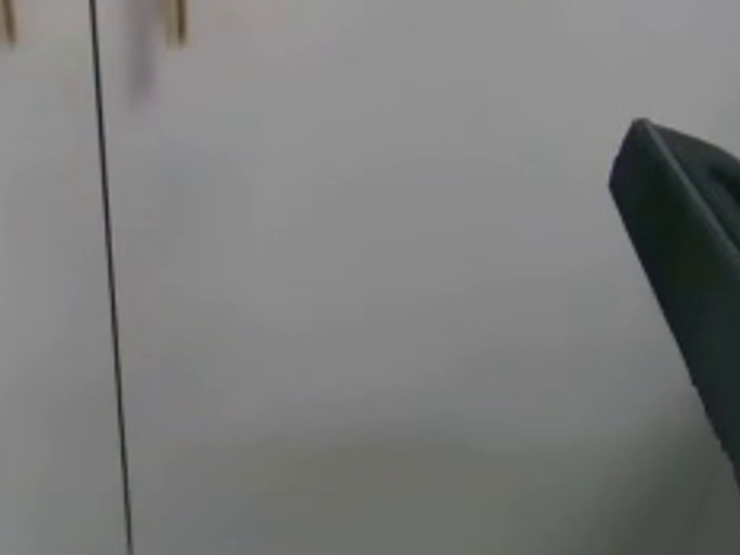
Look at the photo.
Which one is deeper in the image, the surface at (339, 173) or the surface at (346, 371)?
the surface at (346, 371)
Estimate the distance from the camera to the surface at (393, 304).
roughly 63.2 centimetres
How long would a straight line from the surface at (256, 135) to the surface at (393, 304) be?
roughly 14.8 centimetres
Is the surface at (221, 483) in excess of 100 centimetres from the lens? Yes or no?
no
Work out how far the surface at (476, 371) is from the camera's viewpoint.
roughly 68.2 centimetres
